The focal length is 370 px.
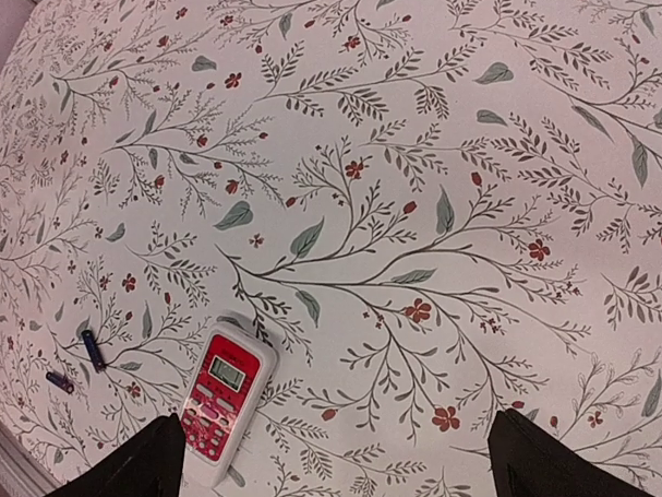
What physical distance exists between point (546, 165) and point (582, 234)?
0.053 m

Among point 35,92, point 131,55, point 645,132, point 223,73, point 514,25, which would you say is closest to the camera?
point 645,132

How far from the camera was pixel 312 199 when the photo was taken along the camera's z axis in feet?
0.862

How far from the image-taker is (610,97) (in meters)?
0.215

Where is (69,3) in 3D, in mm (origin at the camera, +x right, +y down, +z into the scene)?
(-442, -412, 425)

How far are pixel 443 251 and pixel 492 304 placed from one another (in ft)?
0.155

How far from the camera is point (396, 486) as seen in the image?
0.221 meters

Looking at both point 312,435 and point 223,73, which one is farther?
point 223,73

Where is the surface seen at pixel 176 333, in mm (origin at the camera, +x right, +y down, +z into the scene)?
(-125, 69, 278)

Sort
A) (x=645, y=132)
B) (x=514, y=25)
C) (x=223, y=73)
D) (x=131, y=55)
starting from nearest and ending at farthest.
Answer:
(x=645, y=132) < (x=514, y=25) < (x=223, y=73) < (x=131, y=55)

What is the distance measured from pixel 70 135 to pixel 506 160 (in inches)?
17.75

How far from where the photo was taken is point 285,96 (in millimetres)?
280

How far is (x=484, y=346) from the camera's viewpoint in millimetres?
221

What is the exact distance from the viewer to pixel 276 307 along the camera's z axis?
260 millimetres

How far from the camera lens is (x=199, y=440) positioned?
24.4 centimetres

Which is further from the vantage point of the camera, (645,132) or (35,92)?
(35,92)

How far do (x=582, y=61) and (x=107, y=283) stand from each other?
0.454 meters

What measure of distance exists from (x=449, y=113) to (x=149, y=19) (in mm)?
359

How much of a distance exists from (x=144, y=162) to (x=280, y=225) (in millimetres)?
157

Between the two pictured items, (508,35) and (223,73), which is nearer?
(508,35)

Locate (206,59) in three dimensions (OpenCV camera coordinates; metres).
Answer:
(-0.118, -0.179, 0.309)

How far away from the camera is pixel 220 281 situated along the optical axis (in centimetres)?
27.3

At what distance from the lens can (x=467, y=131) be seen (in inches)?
9.50
